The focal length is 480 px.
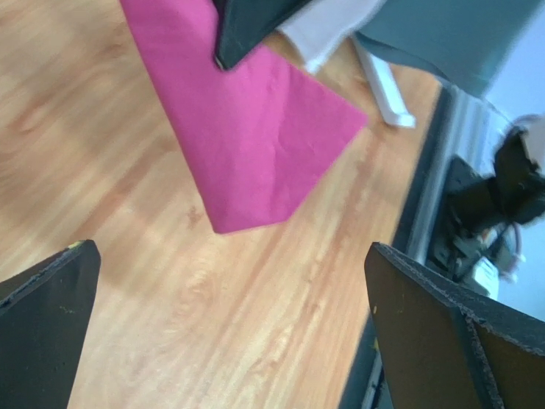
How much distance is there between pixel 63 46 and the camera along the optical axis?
422mm

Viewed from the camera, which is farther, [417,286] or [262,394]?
[262,394]

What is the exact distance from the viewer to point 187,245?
0.411 m

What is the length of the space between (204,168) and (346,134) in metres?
0.087

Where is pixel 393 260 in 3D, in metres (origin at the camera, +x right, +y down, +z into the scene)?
(0.032, 0.015, 0.131)

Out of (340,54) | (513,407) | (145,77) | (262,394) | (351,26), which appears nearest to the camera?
(513,407)

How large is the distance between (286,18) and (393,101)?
0.442m

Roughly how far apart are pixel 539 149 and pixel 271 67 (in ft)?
1.240

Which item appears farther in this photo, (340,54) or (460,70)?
(340,54)

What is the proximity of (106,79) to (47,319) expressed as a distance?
14.70 inches

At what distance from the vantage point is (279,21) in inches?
9.49

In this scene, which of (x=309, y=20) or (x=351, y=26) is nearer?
(x=351, y=26)

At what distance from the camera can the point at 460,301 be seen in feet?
0.333

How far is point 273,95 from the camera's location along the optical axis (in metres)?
0.265

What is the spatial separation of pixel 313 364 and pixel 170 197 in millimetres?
197

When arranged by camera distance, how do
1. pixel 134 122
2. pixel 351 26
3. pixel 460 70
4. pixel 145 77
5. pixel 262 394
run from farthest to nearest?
pixel 460 70 → pixel 351 26 → pixel 145 77 → pixel 134 122 → pixel 262 394

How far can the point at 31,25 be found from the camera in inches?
16.24

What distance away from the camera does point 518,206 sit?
0.559 meters

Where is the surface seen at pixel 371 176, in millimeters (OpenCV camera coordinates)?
(118, -34, 593)

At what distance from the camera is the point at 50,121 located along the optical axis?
1.266ft

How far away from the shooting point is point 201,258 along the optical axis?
16.30 inches

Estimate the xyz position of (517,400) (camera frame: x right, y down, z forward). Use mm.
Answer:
(36, 29, 74)

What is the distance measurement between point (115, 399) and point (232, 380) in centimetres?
9.5
